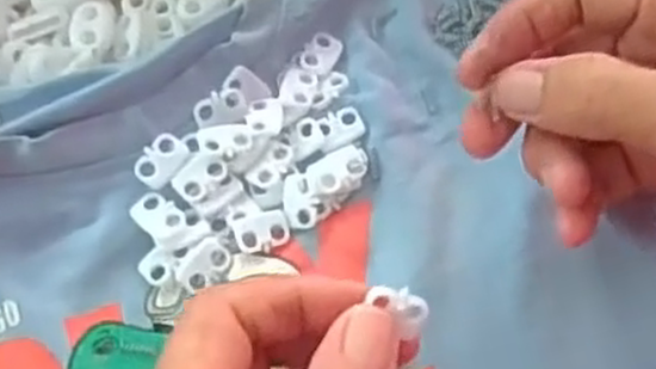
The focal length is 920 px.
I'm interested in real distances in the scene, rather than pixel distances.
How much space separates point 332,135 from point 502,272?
75mm

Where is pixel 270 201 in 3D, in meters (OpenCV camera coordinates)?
(-0.020, 0.006, 0.320)

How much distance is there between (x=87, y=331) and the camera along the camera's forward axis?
11.93 inches

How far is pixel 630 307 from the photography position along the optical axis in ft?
1.002

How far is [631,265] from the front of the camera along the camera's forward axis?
309 mm

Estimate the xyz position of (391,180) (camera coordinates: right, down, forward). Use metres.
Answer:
(0.022, -0.001, 0.321)

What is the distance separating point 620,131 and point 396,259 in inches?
3.62

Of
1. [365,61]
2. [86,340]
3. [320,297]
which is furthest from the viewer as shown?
[365,61]

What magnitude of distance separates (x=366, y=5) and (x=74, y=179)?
0.415ft

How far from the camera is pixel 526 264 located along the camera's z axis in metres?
0.312

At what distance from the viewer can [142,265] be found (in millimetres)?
311

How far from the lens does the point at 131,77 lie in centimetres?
31.5

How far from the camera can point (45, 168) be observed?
30.9 centimetres

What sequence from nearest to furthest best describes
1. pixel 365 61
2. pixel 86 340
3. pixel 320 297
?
pixel 320 297
pixel 86 340
pixel 365 61

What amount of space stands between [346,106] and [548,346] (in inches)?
4.21

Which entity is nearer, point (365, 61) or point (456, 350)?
point (456, 350)

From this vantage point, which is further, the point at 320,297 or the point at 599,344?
the point at 599,344

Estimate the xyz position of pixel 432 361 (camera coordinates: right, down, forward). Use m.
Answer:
(0.034, 0.057, 0.302)

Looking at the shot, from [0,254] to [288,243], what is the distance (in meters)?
0.094

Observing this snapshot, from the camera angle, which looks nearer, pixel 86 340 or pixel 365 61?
pixel 86 340

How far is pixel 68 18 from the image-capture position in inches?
13.08

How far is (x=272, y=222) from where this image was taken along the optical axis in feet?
1.037

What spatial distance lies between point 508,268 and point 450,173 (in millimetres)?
38
